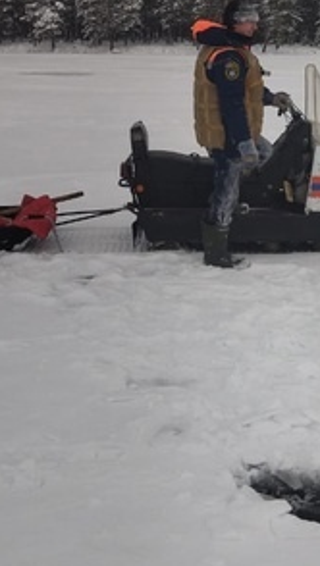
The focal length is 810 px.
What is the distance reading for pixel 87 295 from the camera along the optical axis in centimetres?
489

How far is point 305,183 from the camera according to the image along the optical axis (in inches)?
223

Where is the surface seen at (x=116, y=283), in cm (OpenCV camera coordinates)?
(-27, 0, 512)

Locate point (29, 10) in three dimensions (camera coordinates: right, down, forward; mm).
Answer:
(-12677, -26405, 76960)

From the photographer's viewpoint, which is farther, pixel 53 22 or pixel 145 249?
pixel 53 22

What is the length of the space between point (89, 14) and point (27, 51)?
21.4ft

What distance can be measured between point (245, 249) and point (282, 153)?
30.0 inches

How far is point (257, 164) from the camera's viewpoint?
5479mm

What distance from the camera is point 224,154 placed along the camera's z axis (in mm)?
5372

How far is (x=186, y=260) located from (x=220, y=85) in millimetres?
1256

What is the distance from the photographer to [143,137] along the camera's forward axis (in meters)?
5.65

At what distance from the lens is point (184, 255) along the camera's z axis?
5.82 meters

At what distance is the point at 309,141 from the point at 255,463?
315 cm

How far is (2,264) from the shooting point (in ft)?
18.2

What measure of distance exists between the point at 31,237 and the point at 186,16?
2859 inches

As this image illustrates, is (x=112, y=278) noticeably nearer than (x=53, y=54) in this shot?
Yes

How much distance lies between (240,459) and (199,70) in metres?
3.07

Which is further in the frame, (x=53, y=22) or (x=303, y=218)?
(x=53, y=22)

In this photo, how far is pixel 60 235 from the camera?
6.41m

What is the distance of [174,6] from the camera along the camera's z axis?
74766 mm

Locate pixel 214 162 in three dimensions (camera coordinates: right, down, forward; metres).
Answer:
(0.37, -0.82, 5.45)
